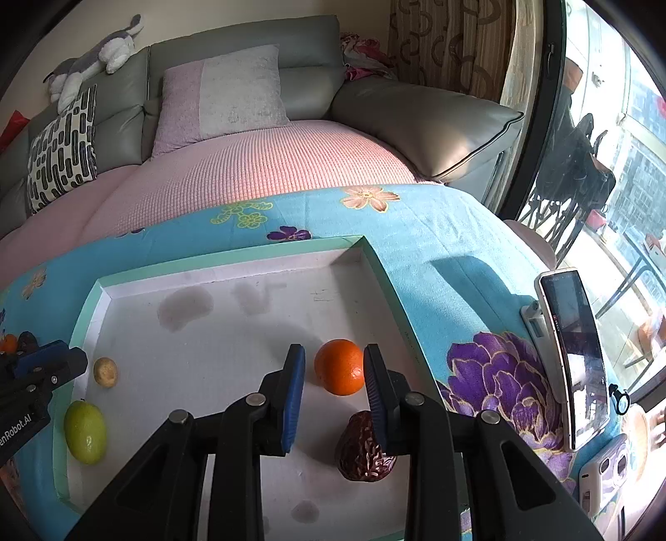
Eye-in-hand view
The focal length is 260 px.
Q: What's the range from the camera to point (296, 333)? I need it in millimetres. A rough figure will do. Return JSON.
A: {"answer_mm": 192}
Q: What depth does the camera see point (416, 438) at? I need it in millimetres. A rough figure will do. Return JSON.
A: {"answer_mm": 61}
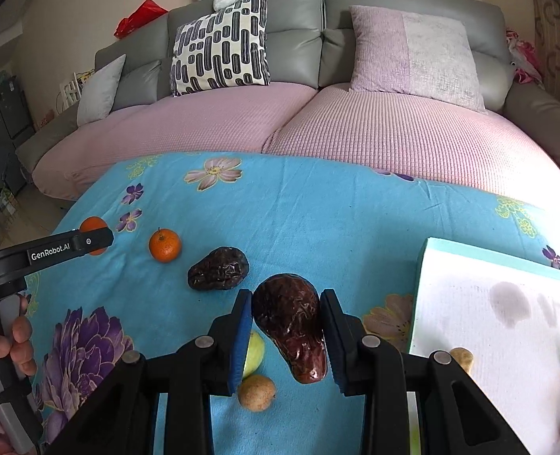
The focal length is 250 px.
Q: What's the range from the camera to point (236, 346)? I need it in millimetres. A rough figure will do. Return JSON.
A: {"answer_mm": 78}
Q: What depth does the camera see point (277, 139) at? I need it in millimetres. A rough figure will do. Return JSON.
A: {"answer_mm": 444}
